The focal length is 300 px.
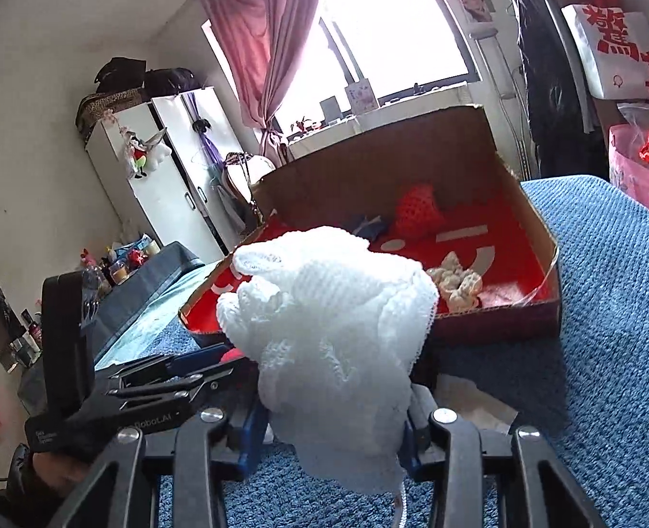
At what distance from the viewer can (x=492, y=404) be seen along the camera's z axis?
0.130 meters

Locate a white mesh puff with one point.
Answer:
[326, 317]

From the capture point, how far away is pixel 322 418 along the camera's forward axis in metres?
0.075

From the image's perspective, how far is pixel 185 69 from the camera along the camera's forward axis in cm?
181.0

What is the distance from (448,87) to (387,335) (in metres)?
1.945

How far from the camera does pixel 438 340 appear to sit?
0.597ft

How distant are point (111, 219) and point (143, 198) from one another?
1.433 ft

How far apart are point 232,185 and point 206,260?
20.14 inches

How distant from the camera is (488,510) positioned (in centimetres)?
8.1

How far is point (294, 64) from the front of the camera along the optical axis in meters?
1.727

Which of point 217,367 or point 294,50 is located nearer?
point 217,367

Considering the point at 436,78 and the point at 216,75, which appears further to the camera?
the point at 216,75

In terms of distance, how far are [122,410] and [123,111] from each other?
1.954 meters

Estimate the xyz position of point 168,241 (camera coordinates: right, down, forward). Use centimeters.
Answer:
(-95.1, -15.1, 161.5)

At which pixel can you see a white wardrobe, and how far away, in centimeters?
(158, 178), 156.3 centimeters

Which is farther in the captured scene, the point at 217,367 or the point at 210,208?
the point at 210,208

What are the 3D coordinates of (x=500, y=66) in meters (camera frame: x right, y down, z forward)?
(1.014, -1.181, 1.202)

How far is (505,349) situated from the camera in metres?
0.165

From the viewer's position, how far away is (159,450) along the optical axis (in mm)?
58
